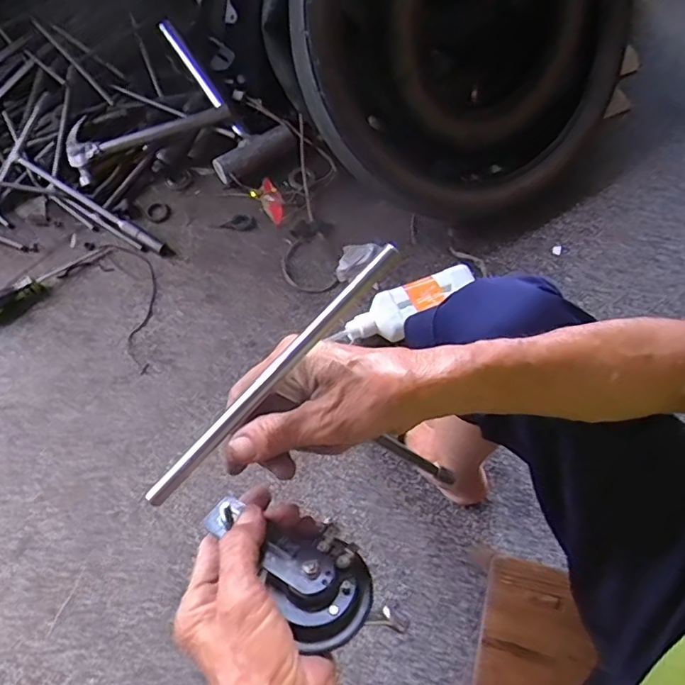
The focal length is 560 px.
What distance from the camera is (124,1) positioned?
1.092 meters

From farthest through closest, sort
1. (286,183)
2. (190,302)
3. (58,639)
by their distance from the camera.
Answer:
(286,183)
(190,302)
(58,639)

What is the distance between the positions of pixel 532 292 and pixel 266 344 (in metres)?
0.554

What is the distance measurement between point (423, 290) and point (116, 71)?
2.408 ft

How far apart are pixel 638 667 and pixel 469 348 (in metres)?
0.354

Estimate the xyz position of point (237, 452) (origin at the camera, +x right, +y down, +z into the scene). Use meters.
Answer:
(-0.058, 0.061, 0.313)

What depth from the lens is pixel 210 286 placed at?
940 millimetres

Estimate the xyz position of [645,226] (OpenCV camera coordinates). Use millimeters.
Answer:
(561, -215, 1038)

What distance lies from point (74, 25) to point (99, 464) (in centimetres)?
88.5

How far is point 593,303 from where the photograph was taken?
3.150 feet

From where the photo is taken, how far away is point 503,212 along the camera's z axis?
1.000 meters

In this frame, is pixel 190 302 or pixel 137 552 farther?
pixel 190 302

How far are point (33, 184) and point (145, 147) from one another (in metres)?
0.202

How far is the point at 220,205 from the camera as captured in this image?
100.5cm

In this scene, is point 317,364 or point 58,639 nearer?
point 317,364

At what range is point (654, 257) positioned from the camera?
1.013 m

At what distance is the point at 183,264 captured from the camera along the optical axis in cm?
95.2

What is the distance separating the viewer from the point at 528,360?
0.327m

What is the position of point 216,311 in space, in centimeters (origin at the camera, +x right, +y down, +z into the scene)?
(-20.7, -5.1, 92.2)

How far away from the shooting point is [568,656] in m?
0.566

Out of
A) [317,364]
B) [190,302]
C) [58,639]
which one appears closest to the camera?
[317,364]

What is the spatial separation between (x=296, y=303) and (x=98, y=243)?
35.5 centimetres

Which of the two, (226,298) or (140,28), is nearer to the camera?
(226,298)
